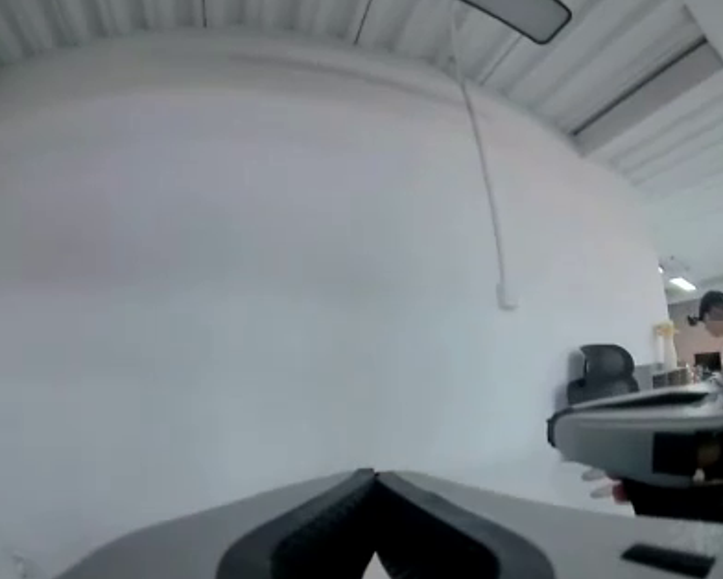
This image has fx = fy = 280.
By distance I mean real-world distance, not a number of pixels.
Q: how far between the spot at <249, 107> and the spot at <511, 275>
Tell me briefly.
A: About 1.239m.
Q: Tell me: the spot at <187, 126> or the spot at <447, 96>, which is nearer the camera? Tell me briefly.
A: Closer: the spot at <187, 126>
Q: What's the range from the camera to the spot at <511, 275>? Tell me briefly.
A: Somewhere near 1.053m.
Q: How far is the spot at <471, 345> from the spot at <187, 126>? Tell me briefly.
A: Around 1.318m, point to point.
Q: is the camera less than 0.48m away from the spot at <249, 107>
Write 1 for yes and 0 for no.
A: 0
Q: So how far away from us is the spot at <198, 480> in this picture? Tell me briefly.
A: It's roughly 0.572m from the lens.
Q: How far from the camera would you say the spot at <541, 410> is? Tell me briefly.
A: Its depth is about 0.886m.
